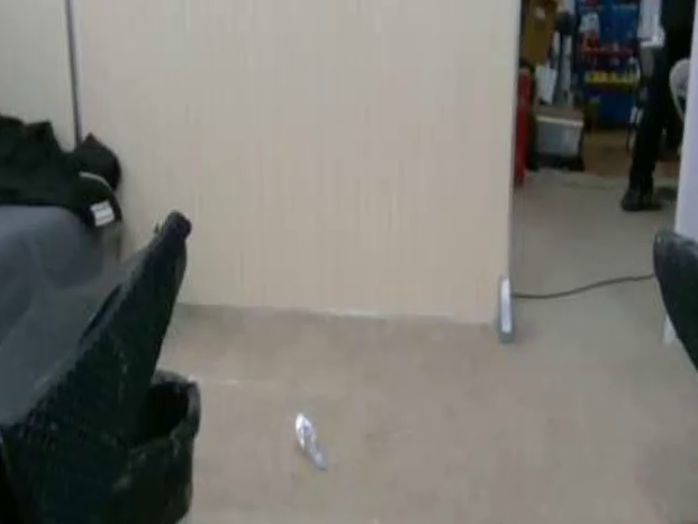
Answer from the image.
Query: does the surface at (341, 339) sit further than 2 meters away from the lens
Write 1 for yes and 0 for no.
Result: 0
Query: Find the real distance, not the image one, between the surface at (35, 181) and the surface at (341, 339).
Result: 89.4 centimeters
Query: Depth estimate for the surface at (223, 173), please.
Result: 169.4 centimeters
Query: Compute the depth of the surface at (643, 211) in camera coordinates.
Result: 307.7 centimeters
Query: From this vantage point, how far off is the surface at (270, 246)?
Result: 171.8 centimeters
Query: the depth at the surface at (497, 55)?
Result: 153.7 centimeters
